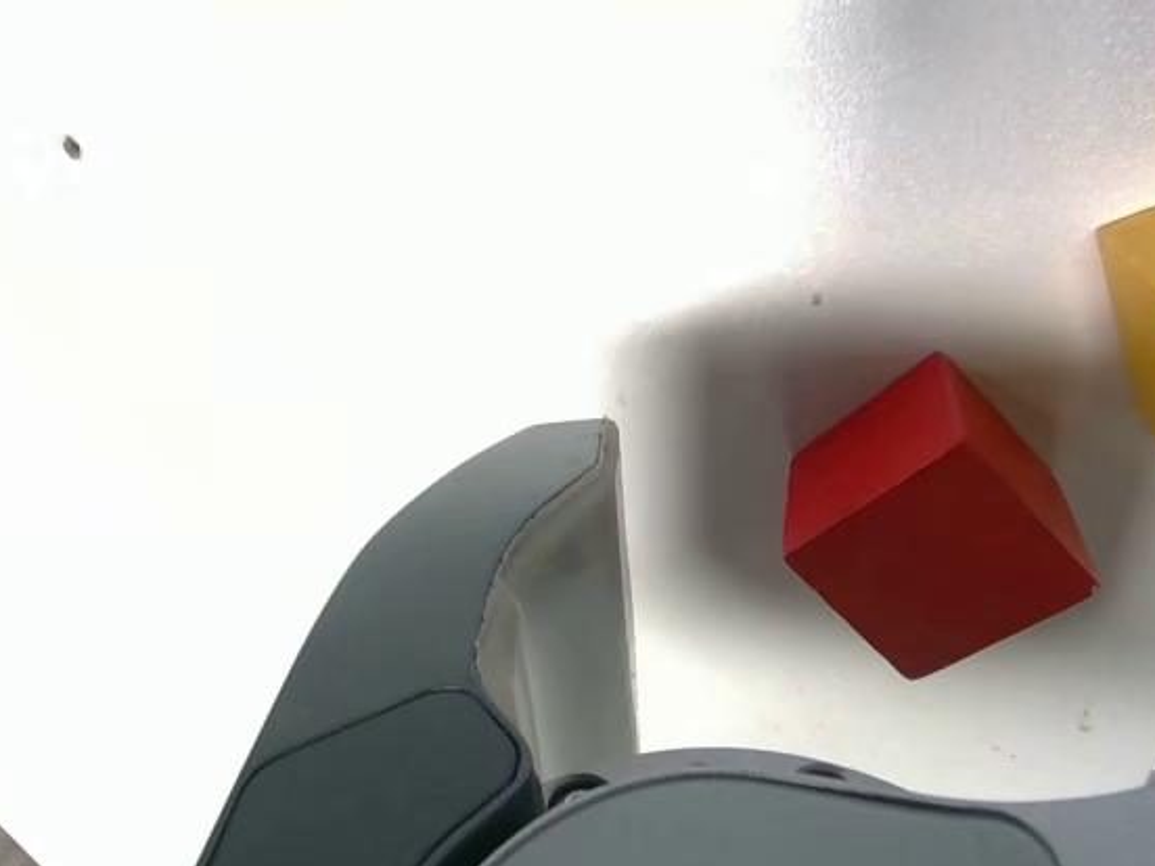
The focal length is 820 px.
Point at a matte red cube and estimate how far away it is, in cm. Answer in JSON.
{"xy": [934, 532], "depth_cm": 14.4}
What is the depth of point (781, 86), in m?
0.148
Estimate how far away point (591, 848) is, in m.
0.059
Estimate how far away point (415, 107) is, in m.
0.165
